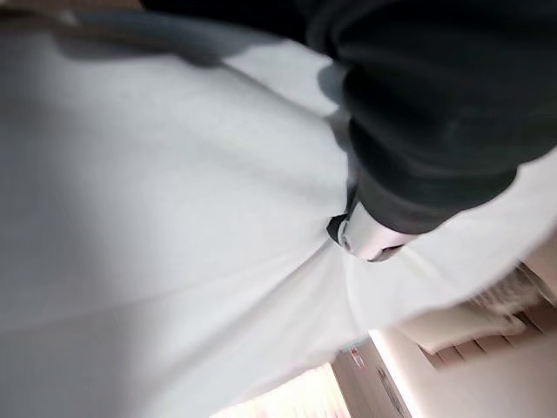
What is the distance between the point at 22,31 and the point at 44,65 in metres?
0.01

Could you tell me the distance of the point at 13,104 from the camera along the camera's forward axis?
0.09 m

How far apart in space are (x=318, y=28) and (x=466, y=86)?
4.7 centimetres

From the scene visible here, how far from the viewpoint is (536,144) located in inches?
3.04

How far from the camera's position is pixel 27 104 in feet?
0.31

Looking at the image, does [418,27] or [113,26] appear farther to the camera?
[113,26]

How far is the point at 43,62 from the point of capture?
9.2 cm

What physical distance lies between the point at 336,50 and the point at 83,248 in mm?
121

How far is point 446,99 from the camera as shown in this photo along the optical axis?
0.07 metres

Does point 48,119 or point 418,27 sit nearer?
point 418,27

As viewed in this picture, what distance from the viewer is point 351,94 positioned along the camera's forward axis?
0.09m

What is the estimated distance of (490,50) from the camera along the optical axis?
6.0 cm

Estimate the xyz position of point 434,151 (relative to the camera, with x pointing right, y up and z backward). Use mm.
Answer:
(46, 22, -84)

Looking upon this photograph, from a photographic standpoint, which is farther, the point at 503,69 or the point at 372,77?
the point at 372,77

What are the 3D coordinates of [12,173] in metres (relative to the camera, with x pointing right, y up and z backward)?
(-0.100, 0.019, -0.099)

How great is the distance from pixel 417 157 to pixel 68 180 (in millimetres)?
128

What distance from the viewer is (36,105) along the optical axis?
0.10 metres

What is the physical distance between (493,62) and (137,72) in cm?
10.8

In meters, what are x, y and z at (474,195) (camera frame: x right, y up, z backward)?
(0.073, 0.011, -0.105)

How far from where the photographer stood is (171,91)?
0.10m

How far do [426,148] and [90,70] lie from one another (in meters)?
0.12
